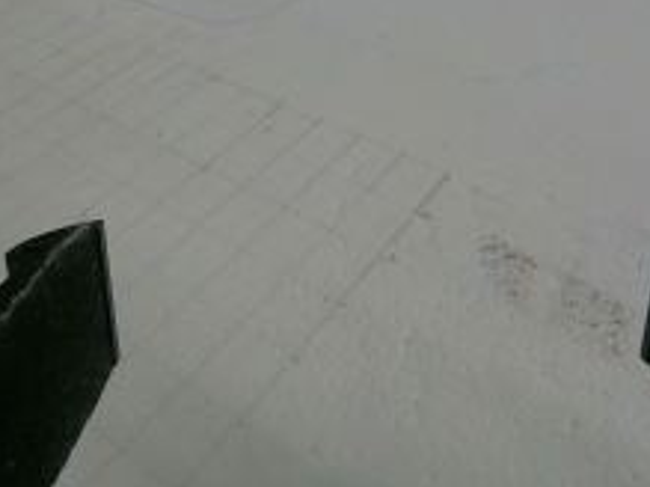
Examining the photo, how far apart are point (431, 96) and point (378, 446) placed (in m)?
0.158

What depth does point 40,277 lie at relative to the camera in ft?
0.260

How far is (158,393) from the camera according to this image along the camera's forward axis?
0.179 metres

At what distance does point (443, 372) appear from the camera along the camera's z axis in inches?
7.15

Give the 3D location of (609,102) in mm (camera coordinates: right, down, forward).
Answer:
(117, -58, 265)

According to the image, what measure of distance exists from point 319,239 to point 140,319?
63 millimetres

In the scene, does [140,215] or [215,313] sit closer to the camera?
[215,313]

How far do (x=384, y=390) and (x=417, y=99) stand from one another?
5.41 inches

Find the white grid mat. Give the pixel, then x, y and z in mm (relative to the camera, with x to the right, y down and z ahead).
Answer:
(307, 96), at (-8, -62, 272)

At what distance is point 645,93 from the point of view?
0.883ft

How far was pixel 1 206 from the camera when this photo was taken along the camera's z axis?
9.09 inches

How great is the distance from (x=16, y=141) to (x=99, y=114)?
0.035 m

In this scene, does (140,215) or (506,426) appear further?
(140,215)

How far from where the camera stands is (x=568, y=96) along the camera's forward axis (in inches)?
10.60

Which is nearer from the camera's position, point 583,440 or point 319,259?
point 583,440

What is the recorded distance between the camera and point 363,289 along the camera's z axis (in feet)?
0.663

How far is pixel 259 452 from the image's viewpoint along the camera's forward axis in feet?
0.547

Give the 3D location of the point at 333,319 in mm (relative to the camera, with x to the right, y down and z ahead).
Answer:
(2, 23, 195)
